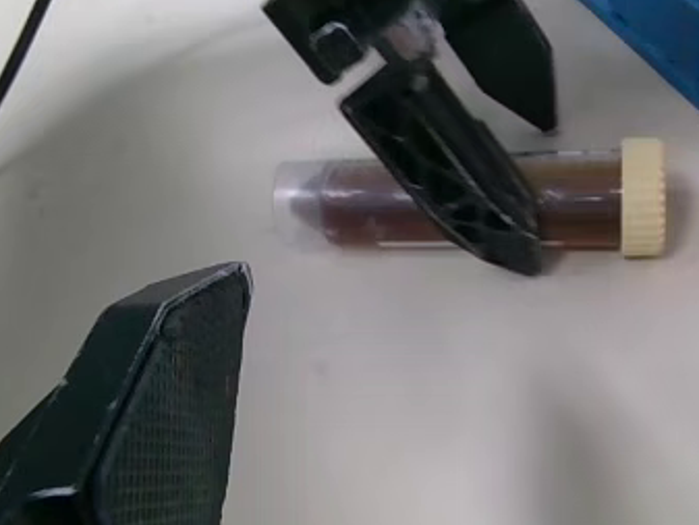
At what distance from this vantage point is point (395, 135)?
22.5cm

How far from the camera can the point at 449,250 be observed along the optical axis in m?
0.250

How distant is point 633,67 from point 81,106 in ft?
0.749

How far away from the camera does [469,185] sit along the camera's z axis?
227mm

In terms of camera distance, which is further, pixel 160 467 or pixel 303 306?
pixel 303 306

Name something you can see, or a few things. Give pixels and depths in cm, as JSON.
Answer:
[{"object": "maroon test tube", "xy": [583, 204], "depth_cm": 23.6}]

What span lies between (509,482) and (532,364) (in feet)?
0.118

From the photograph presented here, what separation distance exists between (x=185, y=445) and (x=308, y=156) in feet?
0.751

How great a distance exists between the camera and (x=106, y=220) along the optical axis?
0.296m

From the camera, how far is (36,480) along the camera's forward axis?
0.063 m

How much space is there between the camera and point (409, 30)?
20.9 cm

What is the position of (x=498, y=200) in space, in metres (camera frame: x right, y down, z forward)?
(0.042, -0.018, 0.229)

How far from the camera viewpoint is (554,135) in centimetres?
28.7

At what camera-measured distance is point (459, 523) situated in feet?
0.602

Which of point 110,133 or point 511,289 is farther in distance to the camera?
point 110,133

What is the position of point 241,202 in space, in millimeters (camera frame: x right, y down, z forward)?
(-36, -21, 289)

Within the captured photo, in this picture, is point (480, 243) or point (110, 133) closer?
point (480, 243)

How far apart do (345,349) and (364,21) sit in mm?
87
